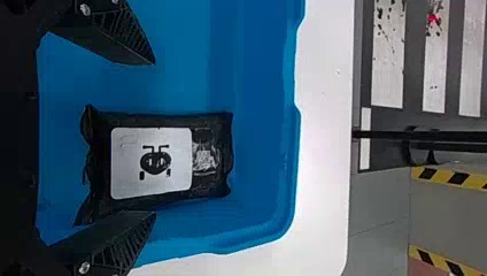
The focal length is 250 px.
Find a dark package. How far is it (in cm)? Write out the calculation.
Location: (160, 158)
Opposite edges: (85, 165), (227, 173)
Size in the image = sqrt((227 - 85)^2 + (173 - 165)^2) = 142 px
Real size: about 12.9 cm
Distance = focal length * real size / size in the image = 250 * 12.9 / 142 = 22.7 cm
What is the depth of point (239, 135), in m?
0.268
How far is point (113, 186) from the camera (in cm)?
20.1
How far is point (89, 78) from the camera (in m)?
0.208
